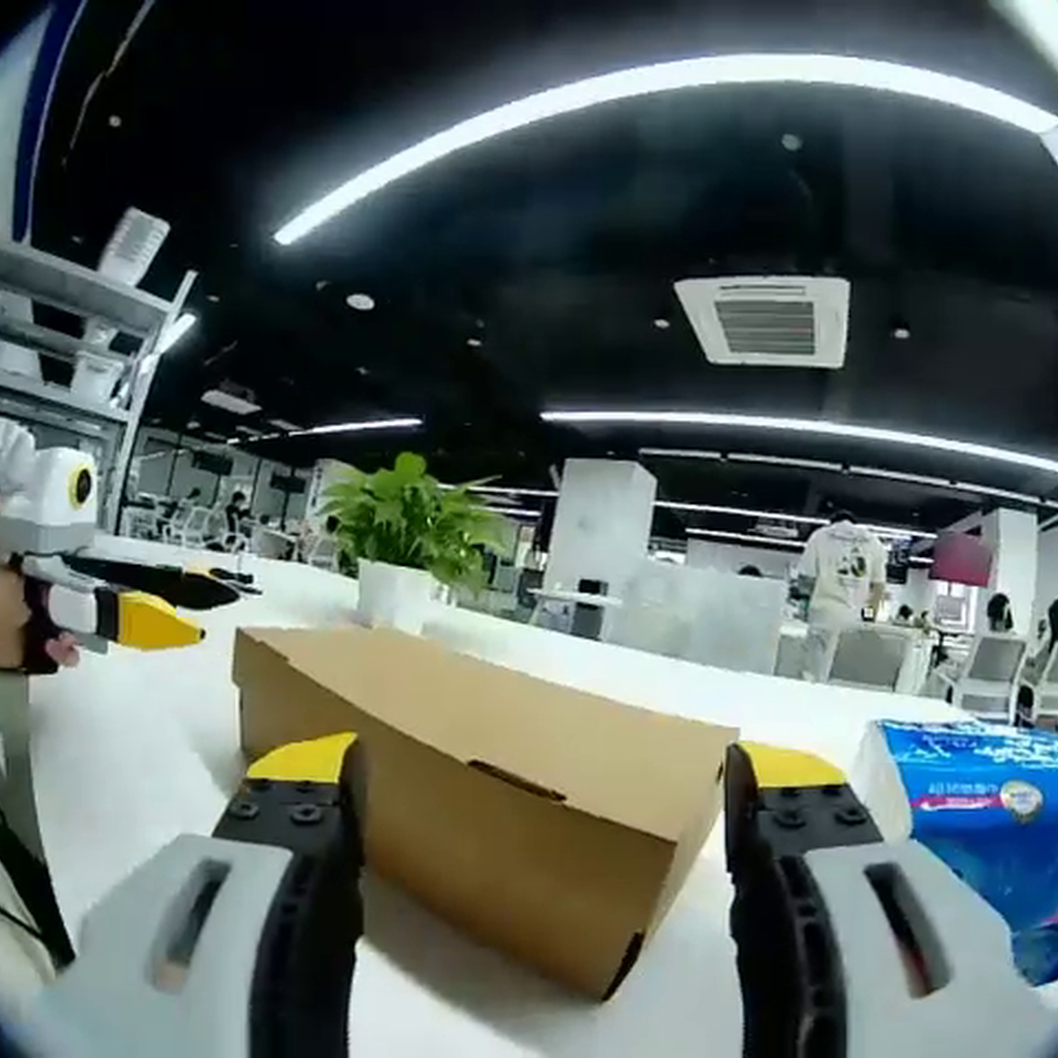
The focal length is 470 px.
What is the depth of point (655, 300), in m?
2.56
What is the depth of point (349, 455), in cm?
551.5
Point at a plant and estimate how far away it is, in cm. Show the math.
Pixel: (397, 516)
Edges: (407, 566), (427, 473)
Size in pixels = √((427 − 407)² + (566 − 473)²) = 95 px
True size ≈ 17.3 cm
Distance = focal length × true size ÷ size in pixels = 470 × 17.3 ÷ 95 = 85.6 cm
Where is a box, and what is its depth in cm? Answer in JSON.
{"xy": [545, 814], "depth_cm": 13.6}
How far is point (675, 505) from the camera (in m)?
5.58
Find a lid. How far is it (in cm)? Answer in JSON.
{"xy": [618, 761], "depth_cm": 17.7}
